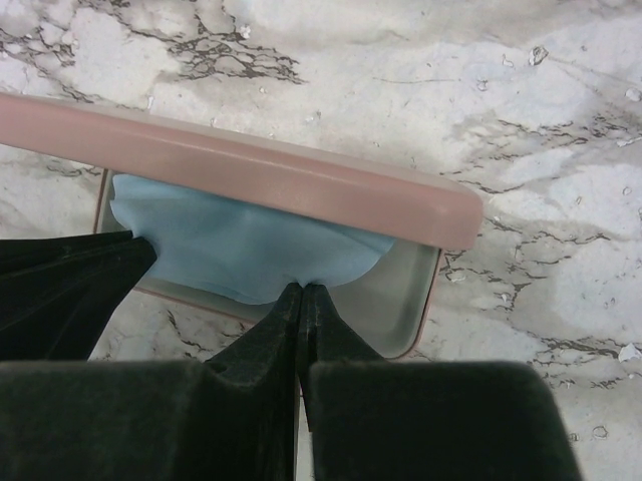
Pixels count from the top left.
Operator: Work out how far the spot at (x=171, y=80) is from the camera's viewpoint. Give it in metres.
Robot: Looks like 0.195m.
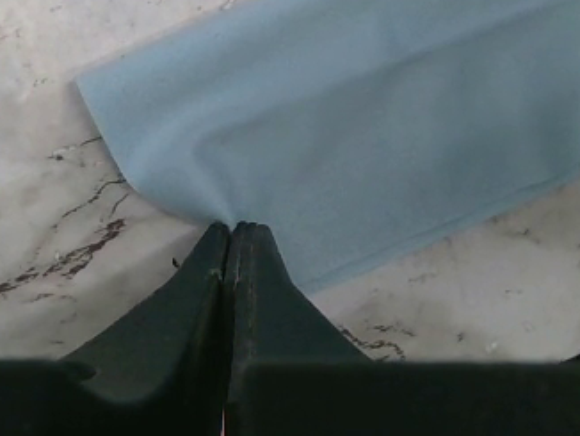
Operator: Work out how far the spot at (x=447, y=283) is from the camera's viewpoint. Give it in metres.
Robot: Looks like 0.170m.
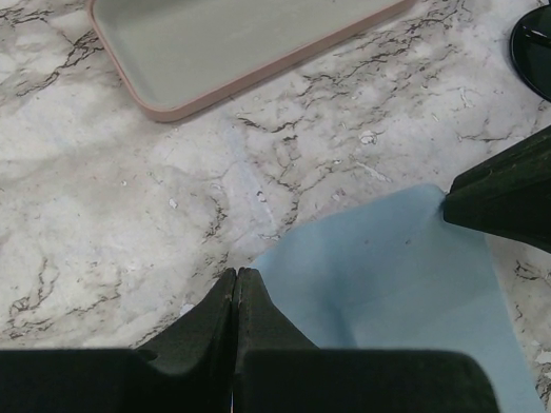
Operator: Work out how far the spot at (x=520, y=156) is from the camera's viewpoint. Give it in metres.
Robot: Looks like 0.131m.
